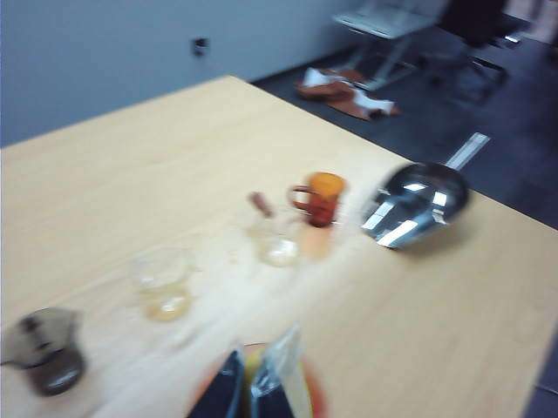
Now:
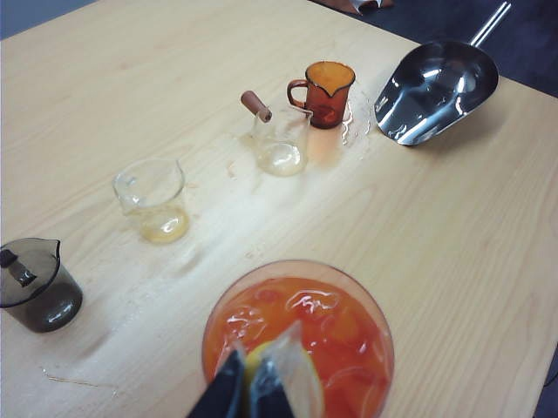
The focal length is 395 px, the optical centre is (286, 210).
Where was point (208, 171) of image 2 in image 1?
[212, 257]
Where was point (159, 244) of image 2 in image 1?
[160, 321]
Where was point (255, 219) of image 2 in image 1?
[248, 305]
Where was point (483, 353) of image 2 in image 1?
out of view
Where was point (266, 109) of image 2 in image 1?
[269, 208]
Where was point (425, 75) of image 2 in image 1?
[407, 187]
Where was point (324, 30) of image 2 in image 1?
[325, 143]
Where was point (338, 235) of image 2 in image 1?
[322, 325]
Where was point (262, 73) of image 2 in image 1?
[268, 175]
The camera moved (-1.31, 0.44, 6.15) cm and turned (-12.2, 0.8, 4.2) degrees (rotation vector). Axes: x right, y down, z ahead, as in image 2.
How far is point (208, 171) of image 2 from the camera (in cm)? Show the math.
Same point in image 1: (212, 257)
Lens distortion: small
Without the rotation = (212, 257) rotated by (12.2, -0.8, -4.2) degrees = (207, 178)
Parallax in y = 178 - 171 = 7 px, too small to triangulate
Depth by eye ≈ 44.7 cm
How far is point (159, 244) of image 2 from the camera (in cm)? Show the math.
Same point in image 1: (160, 321)
Lens distortion: small
Without the rotation = (160, 321) rotated by (12.2, -0.8, -4.2) degrees = (164, 243)
Parallax in x = 164 - 159 = 5 px, too small to triangulate
Depth by eye ≈ 38.5 cm
